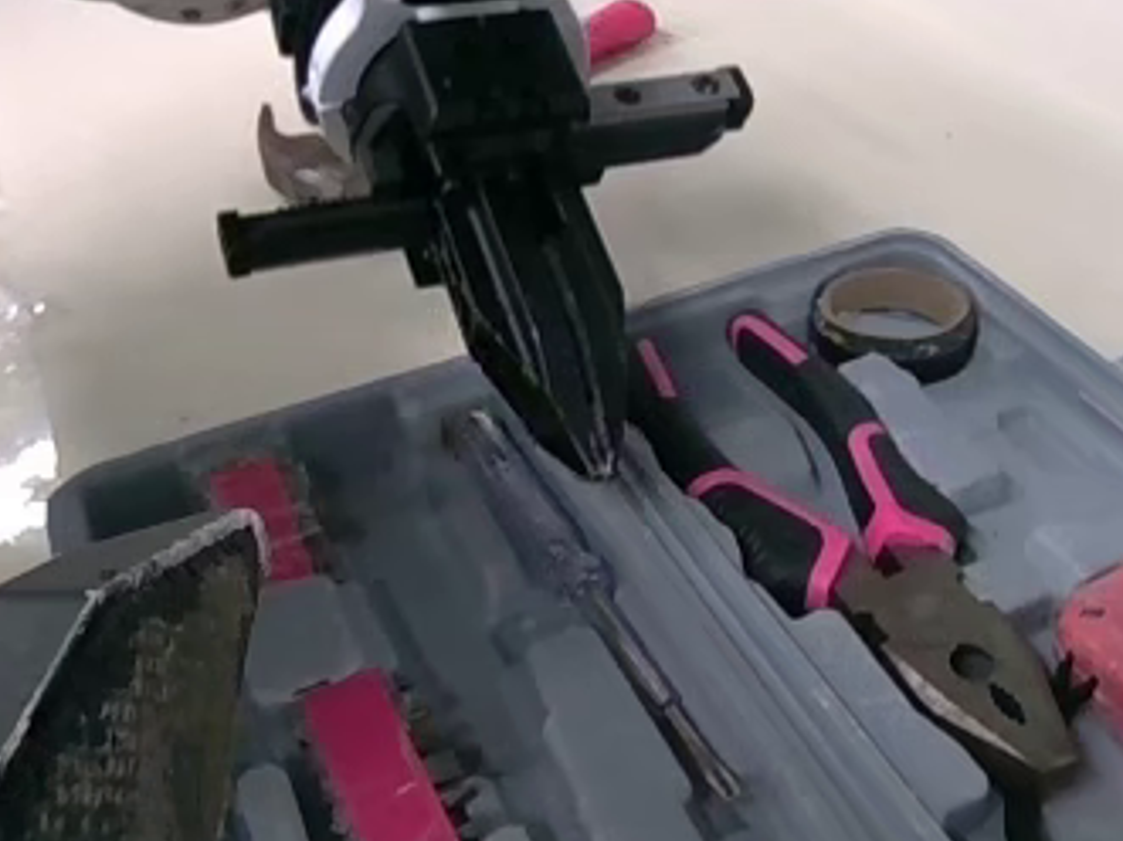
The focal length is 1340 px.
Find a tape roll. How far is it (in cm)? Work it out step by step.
Location: (900, 317)
Edge pixels: (817, 297), (976, 332)
Apparent size = √((976 - 817)² + (332 - 297)²) = 163 px
Physical size ≈ 4.1 cm
Distance = focal length · physical size / apparent size = 1340 · 4.1 / 163 = 33.7 cm
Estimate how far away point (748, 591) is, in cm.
27.2
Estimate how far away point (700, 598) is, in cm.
27.3
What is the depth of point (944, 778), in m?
0.238
